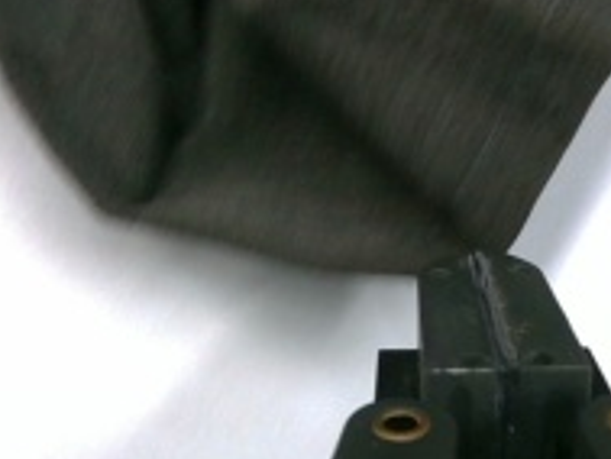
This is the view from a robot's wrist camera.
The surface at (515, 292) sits 9.1 cm from the camera.
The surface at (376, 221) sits 13.7 cm from the camera.
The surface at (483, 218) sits 12.6 cm from the camera.
